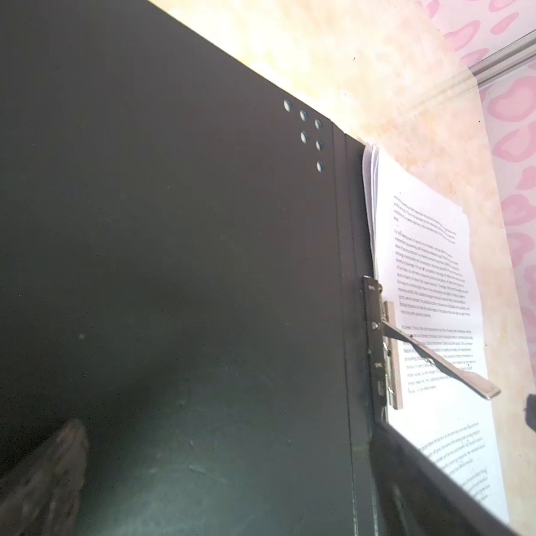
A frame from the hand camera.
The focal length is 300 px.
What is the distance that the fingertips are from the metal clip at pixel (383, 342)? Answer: 0.162m
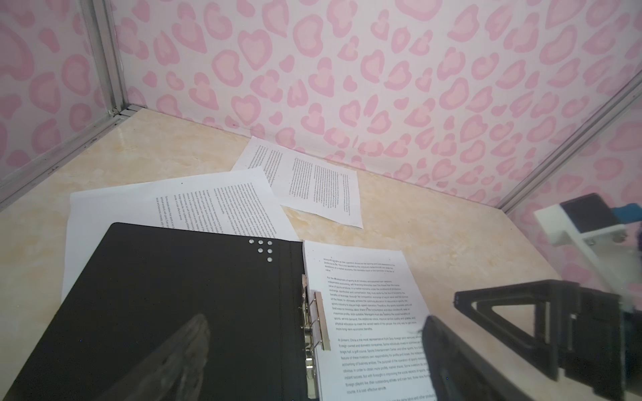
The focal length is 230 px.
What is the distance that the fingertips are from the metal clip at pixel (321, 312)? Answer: 0.218m
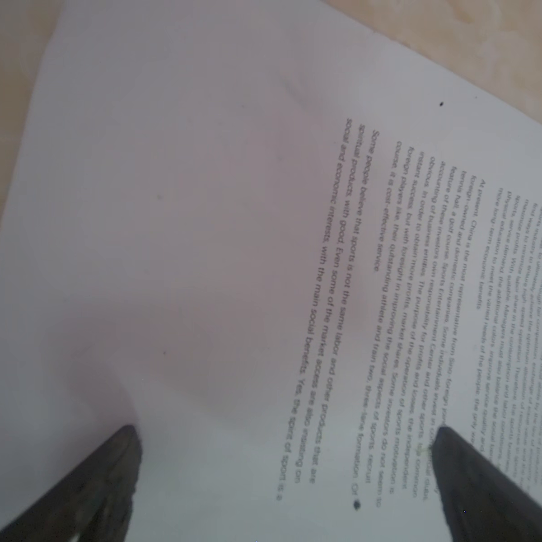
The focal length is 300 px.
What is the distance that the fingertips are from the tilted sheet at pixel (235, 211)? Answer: 0.075m
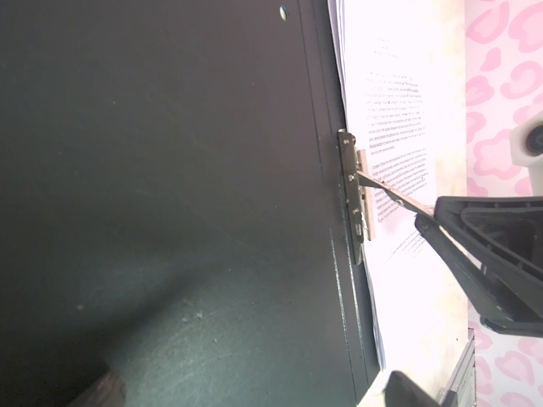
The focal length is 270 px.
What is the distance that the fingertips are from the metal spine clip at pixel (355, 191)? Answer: 0.160m
